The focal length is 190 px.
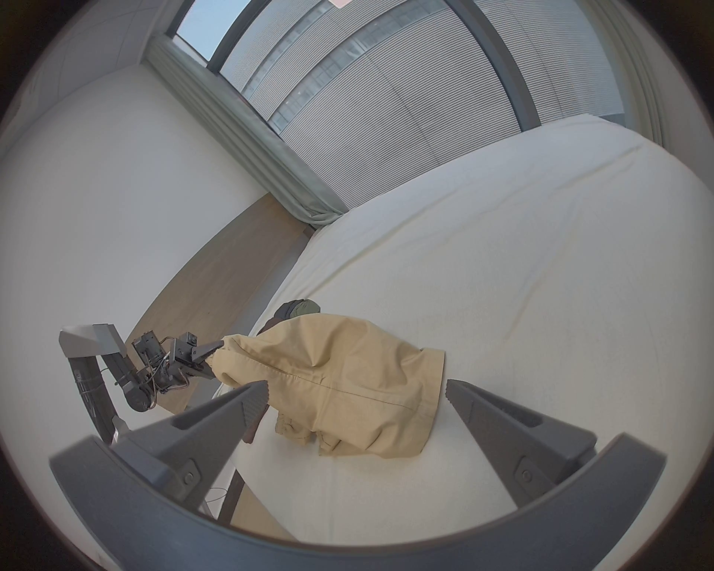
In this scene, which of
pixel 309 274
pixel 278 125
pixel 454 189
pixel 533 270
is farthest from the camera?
pixel 278 125

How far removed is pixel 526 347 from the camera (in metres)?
0.207

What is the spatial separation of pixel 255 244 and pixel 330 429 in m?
1.143

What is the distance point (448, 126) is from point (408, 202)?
0.610 m

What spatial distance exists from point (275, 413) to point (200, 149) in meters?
1.637

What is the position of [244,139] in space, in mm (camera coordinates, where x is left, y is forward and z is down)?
(733, 959, -957)

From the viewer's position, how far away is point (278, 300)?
0.951 m

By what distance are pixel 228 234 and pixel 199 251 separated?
197 millimetres

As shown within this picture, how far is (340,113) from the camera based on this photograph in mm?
912

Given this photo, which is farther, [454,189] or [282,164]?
[282,164]

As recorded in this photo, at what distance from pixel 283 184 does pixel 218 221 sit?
49.0 centimetres

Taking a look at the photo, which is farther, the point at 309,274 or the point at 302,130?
the point at 302,130

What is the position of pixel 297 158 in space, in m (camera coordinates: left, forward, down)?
(0.387, 1.098, -0.838)

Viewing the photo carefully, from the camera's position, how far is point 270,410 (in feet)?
1.445

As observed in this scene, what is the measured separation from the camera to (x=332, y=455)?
10.74 inches

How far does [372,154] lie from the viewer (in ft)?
3.493

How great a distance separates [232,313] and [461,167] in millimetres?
1337

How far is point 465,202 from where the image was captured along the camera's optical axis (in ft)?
1.709

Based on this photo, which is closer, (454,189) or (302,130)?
(454,189)

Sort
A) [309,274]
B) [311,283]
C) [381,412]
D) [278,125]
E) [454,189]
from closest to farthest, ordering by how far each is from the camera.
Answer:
[381,412] → [454,189] → [311,283] → [309,274] → [278,125]

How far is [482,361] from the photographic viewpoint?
9.45 inches

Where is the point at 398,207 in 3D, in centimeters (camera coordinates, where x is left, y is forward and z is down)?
(-18.6, 80.5, -34.7)

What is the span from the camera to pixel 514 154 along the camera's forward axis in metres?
0.518
